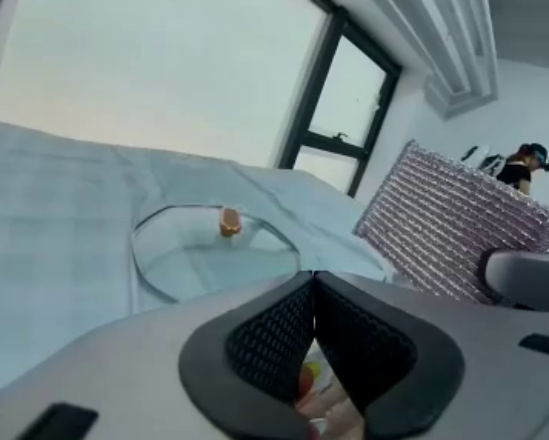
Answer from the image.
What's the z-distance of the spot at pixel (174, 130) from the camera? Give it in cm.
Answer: The camera is 106.6 cm from the spot at pixel (174, 130).
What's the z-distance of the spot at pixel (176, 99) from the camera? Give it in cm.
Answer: The camera is 98.2 cm from the spot at pixel (176, 99).
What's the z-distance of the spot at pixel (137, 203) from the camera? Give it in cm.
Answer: The camera is 47.2 cm from the spot at pixel (137, 203).
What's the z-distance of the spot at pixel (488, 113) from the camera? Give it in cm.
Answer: The camera is 157.8 cm from the spot at pixel (488, 113).
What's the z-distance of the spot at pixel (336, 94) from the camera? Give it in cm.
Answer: The camera is 139.5 cm from the spot at pixel (336, 94).
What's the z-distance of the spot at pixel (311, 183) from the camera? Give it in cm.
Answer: The camera is 100.8 cm from the spot at pixel (311, 183).
